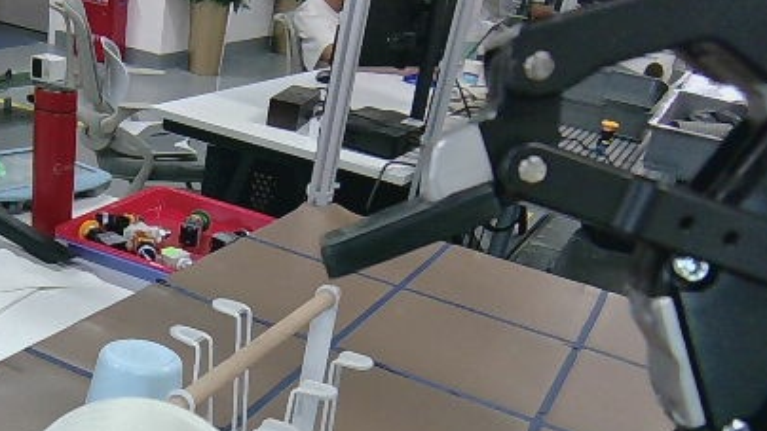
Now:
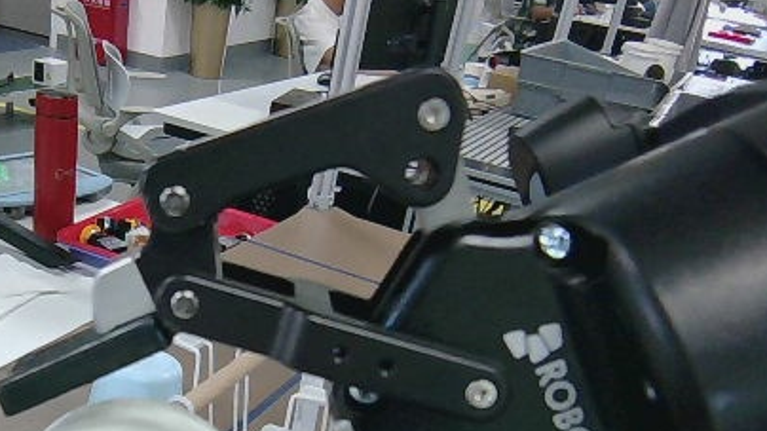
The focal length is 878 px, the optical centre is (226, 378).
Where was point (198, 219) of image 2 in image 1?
moved
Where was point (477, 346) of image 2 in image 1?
moved
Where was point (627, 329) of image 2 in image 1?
moved
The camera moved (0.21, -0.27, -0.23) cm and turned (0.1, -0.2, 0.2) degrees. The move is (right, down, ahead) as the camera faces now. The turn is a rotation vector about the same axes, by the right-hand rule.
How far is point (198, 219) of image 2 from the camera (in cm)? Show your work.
In image 1: it moved, so can't triangulate
Depth ≈ 16.3 cm
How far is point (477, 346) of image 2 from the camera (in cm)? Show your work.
In image 1: it moved, so can't triangulate
Depth ≈ 16.6 cm
